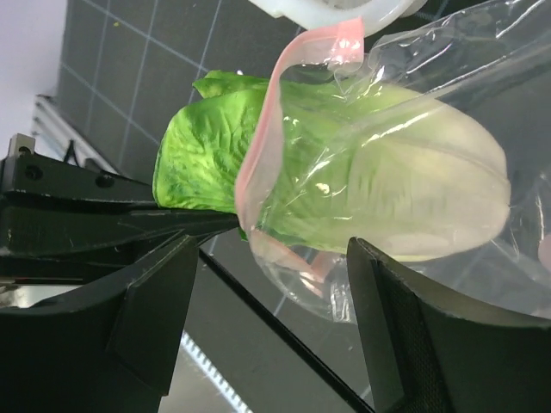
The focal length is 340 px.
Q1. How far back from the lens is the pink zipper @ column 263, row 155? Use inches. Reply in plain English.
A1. The depth of the pink zipper @ column 263, row 155 is 5.2 inches.

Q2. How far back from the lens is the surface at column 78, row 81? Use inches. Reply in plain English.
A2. The depth of the surface at column 78, row 81 is 20.4 inches.

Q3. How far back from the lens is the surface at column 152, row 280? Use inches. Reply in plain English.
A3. The depth of the surface at column 152, row 280 is 3.9 inches.

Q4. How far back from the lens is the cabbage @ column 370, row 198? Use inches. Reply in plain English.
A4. The depth of the cabbage @ column 370, row 198 is 5.8 inches.

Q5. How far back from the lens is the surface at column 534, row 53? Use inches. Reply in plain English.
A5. The depth of the surface at column 534, row 53 is 7.7 inches.

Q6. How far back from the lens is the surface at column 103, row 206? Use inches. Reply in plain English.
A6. The depth of the surface at column 103, row 206 is 7.2 inches.

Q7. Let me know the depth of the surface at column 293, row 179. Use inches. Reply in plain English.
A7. From where the picture was taken, the surface at column 293, row 179 is about 5.9 inches away.

